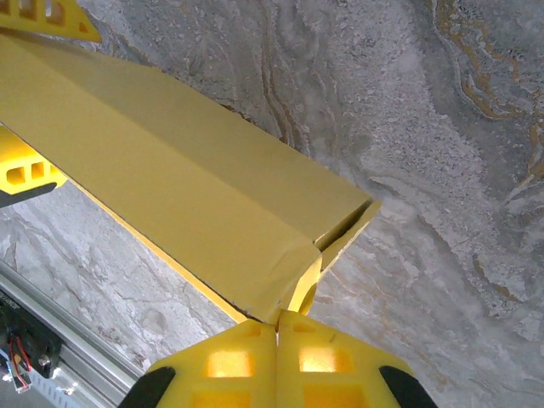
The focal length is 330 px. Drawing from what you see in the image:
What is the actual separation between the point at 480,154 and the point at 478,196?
1.02 inches

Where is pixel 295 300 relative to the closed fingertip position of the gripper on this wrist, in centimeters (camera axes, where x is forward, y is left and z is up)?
(0.8, -0.6, 0.6)

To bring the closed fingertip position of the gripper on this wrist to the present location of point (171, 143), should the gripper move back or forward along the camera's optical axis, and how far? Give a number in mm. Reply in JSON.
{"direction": "forward", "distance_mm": 38}

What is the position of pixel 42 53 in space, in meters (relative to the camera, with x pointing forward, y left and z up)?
(0.159, 0.112, 0.073)

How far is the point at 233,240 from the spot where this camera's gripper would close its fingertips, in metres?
0.030

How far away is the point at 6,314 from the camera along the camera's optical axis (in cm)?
43.6

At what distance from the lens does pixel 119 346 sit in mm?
373

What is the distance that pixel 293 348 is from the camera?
0.071 meters

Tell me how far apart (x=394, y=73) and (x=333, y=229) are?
0.439 feet

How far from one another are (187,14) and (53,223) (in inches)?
10.80

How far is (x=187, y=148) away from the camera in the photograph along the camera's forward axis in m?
0.134

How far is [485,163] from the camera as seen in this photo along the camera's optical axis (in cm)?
19.7

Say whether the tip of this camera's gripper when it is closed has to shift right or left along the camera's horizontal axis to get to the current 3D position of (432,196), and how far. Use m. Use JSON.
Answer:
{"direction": "right", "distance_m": 0.101}

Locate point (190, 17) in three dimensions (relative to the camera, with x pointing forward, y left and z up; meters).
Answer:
(0.251, 0.063, 0.143)

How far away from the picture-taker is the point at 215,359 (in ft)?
0.234

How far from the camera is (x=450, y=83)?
19.5 centimetres

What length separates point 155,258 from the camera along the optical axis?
32.0 cm

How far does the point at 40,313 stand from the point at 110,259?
169mm

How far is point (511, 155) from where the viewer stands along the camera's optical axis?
0.191m

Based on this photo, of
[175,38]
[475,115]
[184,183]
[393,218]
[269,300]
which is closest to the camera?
[269,300]

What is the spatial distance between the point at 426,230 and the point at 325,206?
0.114m

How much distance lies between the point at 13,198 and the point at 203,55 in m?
0.161

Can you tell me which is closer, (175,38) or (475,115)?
(475,115)

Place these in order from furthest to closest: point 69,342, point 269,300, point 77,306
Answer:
point 69,342
point 77,306
point 269,300

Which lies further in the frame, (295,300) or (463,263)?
(463,263)

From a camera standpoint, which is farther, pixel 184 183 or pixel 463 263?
pixel 463 263

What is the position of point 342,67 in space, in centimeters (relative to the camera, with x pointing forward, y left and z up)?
(21.7, -4.5, 9.0)
